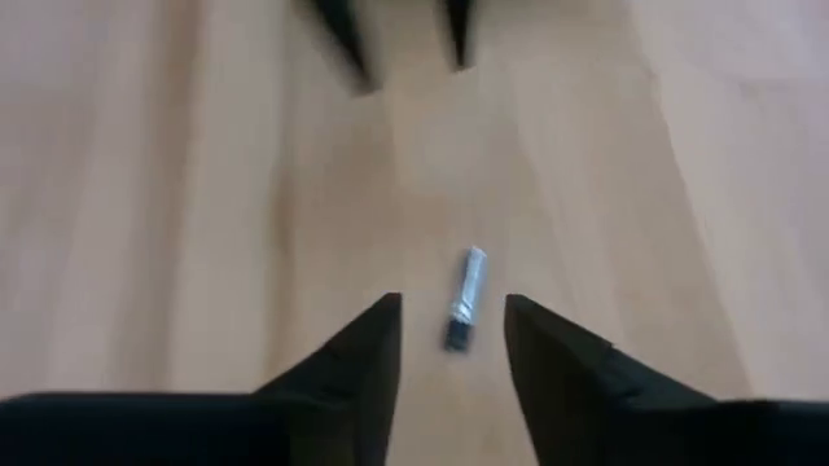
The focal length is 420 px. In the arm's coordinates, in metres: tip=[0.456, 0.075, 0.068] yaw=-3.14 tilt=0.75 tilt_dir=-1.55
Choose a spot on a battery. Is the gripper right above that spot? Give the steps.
Battery: pixel (468, 298)
Where the gripper would land: (446, 344)
Offset right in the image ≈ 0.010 m
Offset up in the image ≈ 0.020 m
Image right, in the arm's axes = (cos(yaw), sin(yaw)) = (cos(-3.14), sin(-3.14)) = (-1.000, -0.002)
Image up, in the arm's axes = (-sin(yaw), cos(yaw)) = (0.002, -1.000)
Move = offset right × image right + offset up × image up = 0.010 × (-1.000, -0.002) + 0.020 × (0.002, -1.000) = (-0.010, -0.020) m
Goal = tip + move = (0.456, 0.075) + (-0.010, -0.020) = (0.446, 0.055) m
Distance to move = √((-0.010)² + (-0.020)²) = 0.022 m
Lined up (within 0.02 m)? 0.022 ≥ 0.02, so no
